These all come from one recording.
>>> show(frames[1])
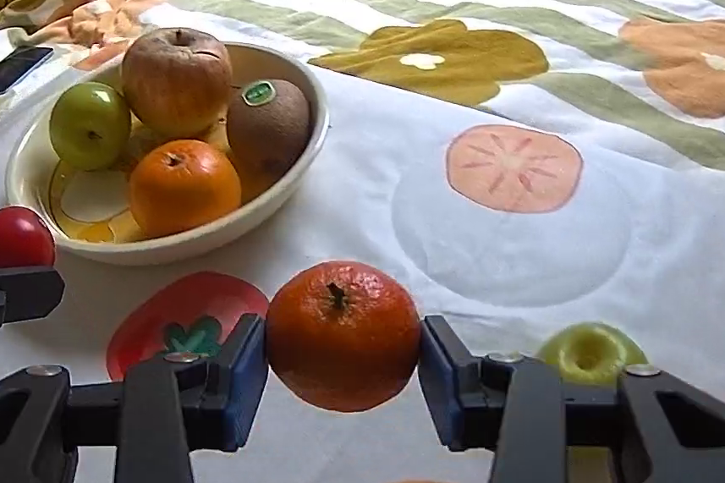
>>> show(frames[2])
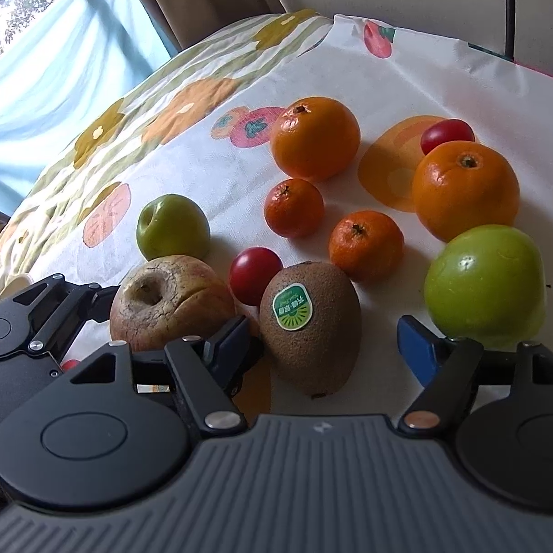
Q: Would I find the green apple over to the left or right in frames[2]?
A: right
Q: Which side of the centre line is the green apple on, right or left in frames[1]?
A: left
